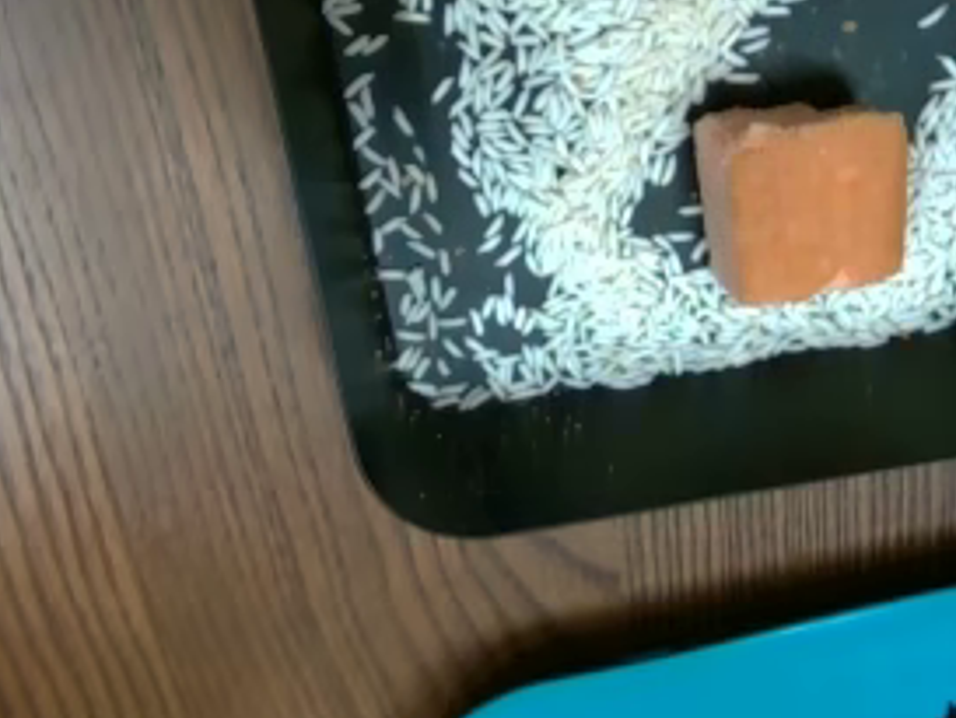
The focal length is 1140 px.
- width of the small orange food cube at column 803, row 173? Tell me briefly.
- About 3.9 centimetres, judging by the image.
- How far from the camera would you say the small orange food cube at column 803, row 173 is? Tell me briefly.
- Looks like 22.2 centimetres.
